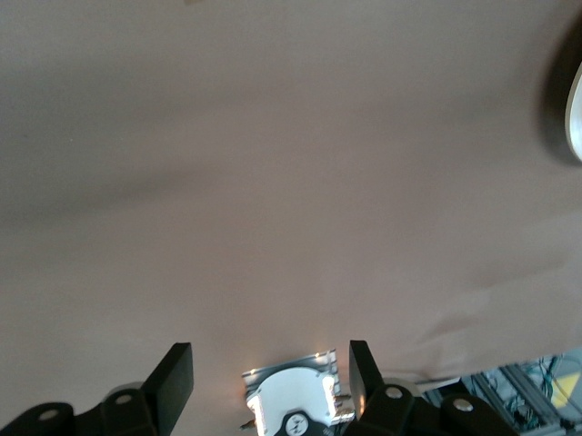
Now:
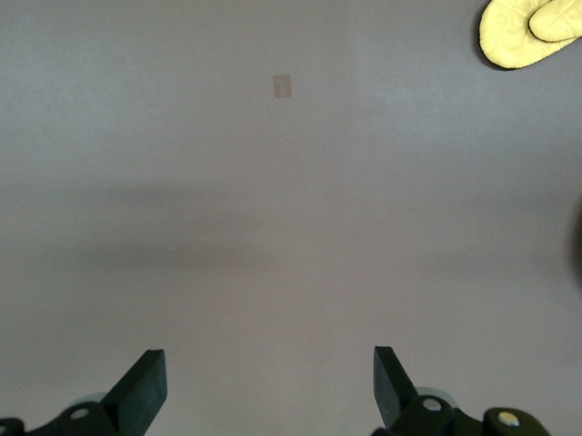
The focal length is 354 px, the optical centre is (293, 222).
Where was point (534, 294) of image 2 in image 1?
[504, 163]
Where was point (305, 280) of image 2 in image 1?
[278, 207]
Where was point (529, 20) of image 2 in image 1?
out of view
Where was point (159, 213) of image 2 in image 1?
[97, 181]
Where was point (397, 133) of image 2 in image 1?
[347, 20]
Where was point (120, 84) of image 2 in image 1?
out of view
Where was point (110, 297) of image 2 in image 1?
[81, 277]
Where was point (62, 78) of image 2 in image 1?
out of view
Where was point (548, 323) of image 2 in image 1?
[517, 186]
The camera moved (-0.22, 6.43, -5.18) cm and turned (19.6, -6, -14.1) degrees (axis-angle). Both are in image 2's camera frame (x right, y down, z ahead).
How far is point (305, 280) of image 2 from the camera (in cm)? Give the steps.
In image 1: (278, 207)
Lens distortion: small
Without the rotation = (278, 207) rotated by (-19.6, 6, 14.1) degrees = (304, 332)
Parallax in y = 332 - 280 = 52 px
Pixels from centre = 332 - 222 = 110 px
Depth = (focal length * move down - pixels from centre * move ahead) / parallax = (354 * 6.43 - 110 * (-5.18)) / 52 = (2276.22 - (-569.8)) / 52 = 2846.02 / 52 = 54.7 cm
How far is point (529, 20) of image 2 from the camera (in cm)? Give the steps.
In image 1: out of view, so can't triangulate
Estimated depth: about 44.3 cm
